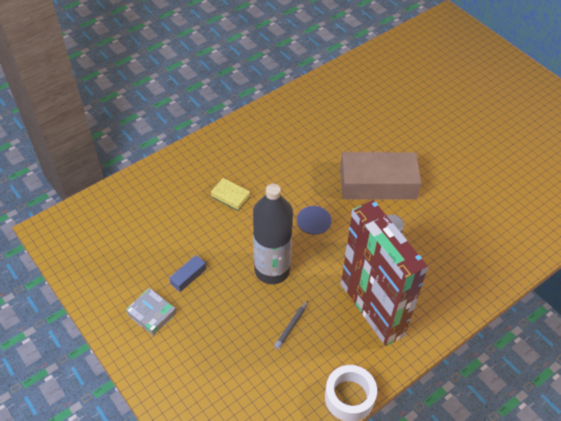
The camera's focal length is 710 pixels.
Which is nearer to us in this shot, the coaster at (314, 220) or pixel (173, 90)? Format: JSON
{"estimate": "coaster at (314, 220)"}
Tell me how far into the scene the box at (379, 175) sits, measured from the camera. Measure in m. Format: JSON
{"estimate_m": 1.82}
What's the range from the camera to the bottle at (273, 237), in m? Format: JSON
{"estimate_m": 1.54}
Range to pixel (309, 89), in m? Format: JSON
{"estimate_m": 2.11}
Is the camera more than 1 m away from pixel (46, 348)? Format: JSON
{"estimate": true}
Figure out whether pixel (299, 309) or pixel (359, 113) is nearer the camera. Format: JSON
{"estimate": "pixel (299, 309)"}
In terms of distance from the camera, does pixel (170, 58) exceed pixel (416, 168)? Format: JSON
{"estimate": true}
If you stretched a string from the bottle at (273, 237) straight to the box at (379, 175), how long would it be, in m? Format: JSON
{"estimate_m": 0.42}
